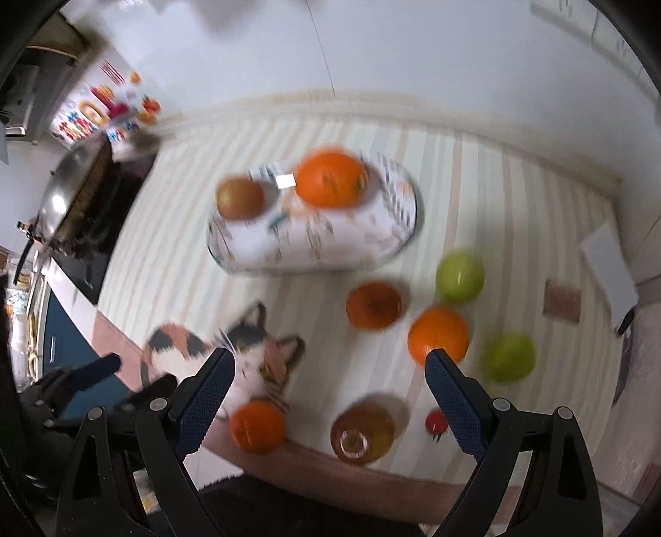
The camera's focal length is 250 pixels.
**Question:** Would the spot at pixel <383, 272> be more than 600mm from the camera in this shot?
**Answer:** No

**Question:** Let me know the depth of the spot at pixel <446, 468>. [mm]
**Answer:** The depth is 213mm.

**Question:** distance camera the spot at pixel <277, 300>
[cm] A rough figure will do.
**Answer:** About 31cm from the camera.

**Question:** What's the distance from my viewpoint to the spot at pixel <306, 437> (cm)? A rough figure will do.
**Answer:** Looks like 26cm.

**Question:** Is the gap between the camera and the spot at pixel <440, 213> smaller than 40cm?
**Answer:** Yes

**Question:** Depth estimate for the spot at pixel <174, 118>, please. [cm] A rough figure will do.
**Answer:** 44cm or so.

